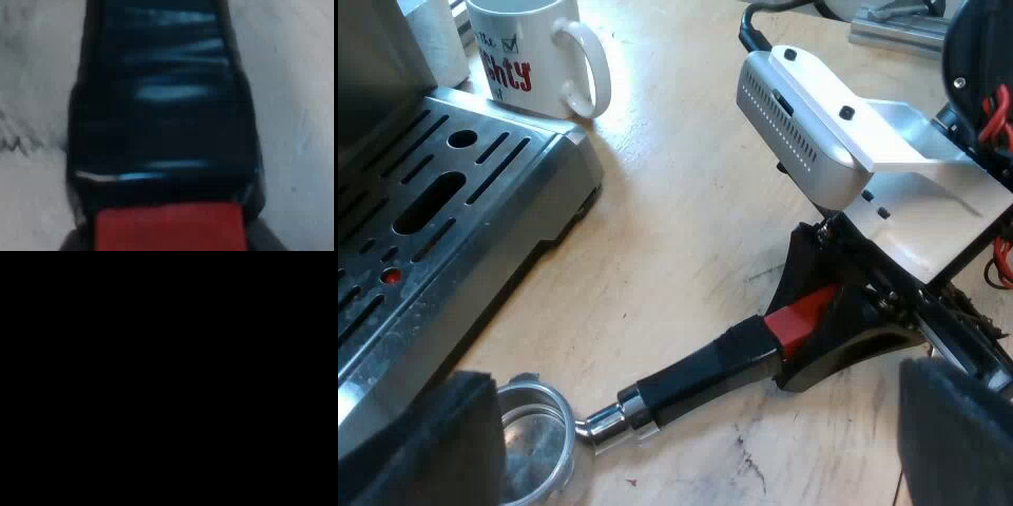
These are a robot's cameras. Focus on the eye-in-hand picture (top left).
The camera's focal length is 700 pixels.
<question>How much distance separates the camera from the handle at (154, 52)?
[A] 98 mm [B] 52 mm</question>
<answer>A</answer>
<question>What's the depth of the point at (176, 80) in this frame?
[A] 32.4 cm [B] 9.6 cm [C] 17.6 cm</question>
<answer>B</answer>
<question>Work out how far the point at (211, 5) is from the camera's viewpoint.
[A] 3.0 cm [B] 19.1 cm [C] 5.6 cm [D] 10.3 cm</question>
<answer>D</answer>
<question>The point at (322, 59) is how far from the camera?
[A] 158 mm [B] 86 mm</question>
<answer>A</answer>
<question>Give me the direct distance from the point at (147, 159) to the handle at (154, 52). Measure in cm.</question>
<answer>1.7 cm</answer>
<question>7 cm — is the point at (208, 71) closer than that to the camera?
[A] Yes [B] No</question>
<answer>B</answer>
